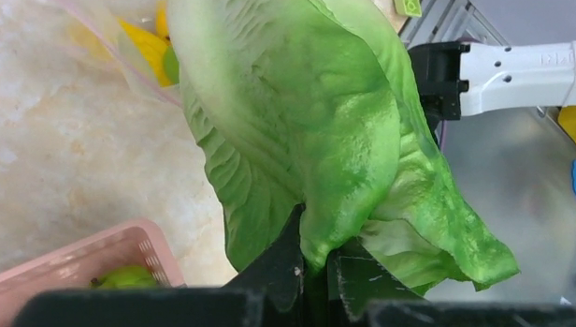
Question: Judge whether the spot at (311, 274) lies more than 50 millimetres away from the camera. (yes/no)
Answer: yes

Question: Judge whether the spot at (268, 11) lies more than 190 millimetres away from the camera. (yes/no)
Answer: no

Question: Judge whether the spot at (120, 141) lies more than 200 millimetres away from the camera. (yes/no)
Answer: yes

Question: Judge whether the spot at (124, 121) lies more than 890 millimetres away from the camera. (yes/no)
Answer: no

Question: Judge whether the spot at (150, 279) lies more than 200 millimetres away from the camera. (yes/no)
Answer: yes

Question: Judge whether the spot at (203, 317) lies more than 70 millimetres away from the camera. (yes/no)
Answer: no

